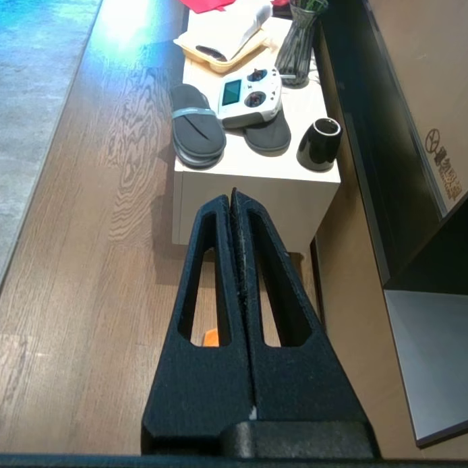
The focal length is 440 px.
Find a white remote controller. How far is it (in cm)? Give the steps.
Location: (249, 99)
Endpoints: (218, 104), (280, 91)
Apparent span = sqrt((280 - 218)^2 + (104 - 91)^2) = 63 px
True span: about 15.2 cm
Depth = focal length * true span / apparent span = 440 * 15.2 / 63 = 106.2 cm
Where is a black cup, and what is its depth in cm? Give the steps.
Location: (318, 145)
Endpoints: (311, 169), (328, 118)
Apparent span = sqrt((328 - 311)^2 + (169 - 118)^2) = 54 px
True span: about 11.9 cm
Depth = focal length * true span / apparent span = 440 * 11.9 / 54 = 97.0 cm
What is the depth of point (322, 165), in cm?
100.0
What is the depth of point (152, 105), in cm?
173.0
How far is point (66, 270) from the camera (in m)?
1.265
